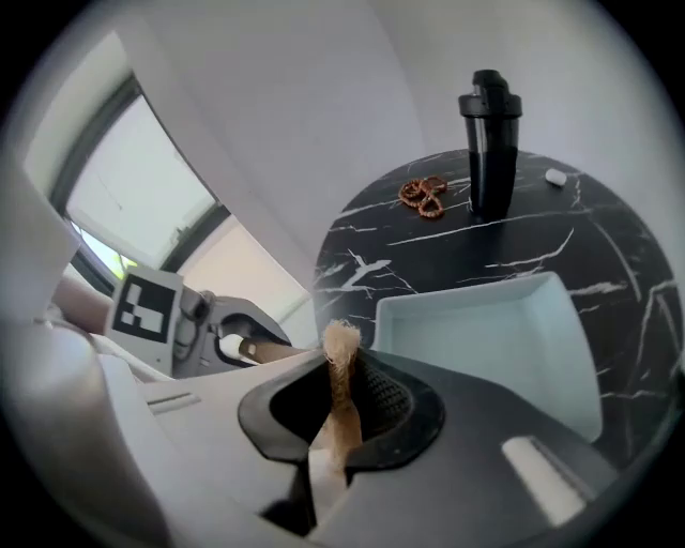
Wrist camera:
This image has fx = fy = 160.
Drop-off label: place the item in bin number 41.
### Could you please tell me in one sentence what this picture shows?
A gripper holds a frayed, tan, rope-like item beside a round black marble-patterned table with a dark bottle, a string of brown beads, a small white object and a pale tray on it.

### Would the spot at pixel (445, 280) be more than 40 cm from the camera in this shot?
no

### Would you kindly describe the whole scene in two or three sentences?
A wide, fisheye view looks past a gripper holding a frayed tan item towards a round black table with white veining. On the table are a black shaker bottle, a string of brown beads, a small white object and a pale blue-grey rectangular tray. Behind it are plain pale walls, with a window on the left and another gripper-like device bearing a black-and-white square marker.

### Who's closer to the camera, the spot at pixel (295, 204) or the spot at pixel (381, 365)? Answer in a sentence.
The spot at pixel (295, 204) and the spot at pixel (381, 365) differ in depth, and the closer of them is the spot at pixel (381, 365).

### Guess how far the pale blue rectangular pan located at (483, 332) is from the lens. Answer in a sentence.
The camera sees the pale blue rectangular pan located at (483, 332) at a depth of 13.1 cm.

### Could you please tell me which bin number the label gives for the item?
Bin number 41.

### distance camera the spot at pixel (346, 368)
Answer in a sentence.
Relative to the camera, the spot at pixel (346, 368) sits at a depth of 8.6 cm.

